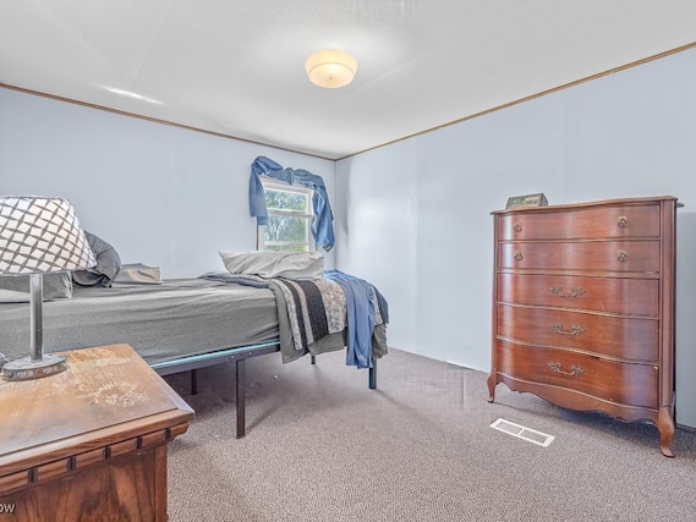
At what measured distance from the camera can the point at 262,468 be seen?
1.74m

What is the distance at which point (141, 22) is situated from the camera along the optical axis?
6.33 ft

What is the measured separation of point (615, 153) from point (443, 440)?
2151mm

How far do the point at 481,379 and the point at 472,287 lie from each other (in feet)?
2.51

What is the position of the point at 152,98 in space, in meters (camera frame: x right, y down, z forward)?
(-1.51, -1.26, 2.85)

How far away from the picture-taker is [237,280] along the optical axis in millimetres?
2652

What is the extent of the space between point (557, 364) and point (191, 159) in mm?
3406

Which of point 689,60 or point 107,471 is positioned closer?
point 107,471

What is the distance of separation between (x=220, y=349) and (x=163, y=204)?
193 cm

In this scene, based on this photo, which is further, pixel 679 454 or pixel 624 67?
pixel 624 67

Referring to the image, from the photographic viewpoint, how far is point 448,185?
11.4ft

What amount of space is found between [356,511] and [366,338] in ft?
3.92

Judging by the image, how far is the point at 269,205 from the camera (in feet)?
13.7

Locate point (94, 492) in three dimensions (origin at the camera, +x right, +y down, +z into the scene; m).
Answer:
(-0.44, 0.41, 0.64)

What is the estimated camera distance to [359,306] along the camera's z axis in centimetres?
257

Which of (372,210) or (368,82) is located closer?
(368,82)

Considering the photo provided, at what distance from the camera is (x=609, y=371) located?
2.05m

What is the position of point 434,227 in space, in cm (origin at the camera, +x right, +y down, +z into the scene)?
(83, -32, 360)

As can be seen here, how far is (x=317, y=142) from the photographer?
3.99 m

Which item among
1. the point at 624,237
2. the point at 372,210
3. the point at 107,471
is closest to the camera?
the point at 107,471

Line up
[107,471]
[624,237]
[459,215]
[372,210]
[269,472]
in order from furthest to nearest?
[372,210] > [459,215] > [624,237] > [269,472] > [107,471]

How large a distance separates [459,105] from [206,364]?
2681mm

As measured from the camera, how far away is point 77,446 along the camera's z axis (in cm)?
62
